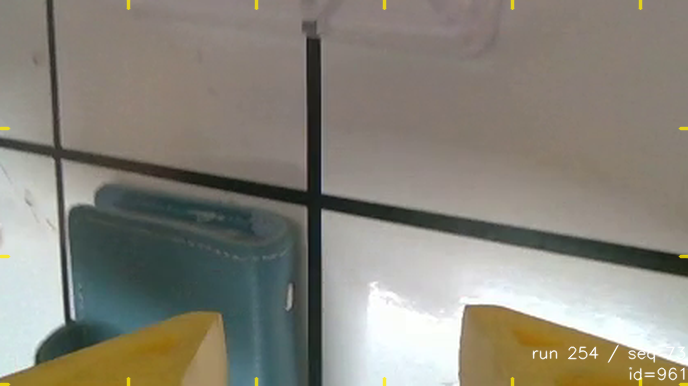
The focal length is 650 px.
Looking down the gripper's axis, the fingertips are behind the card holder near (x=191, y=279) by 4.5 centimeters.
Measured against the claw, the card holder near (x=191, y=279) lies left.
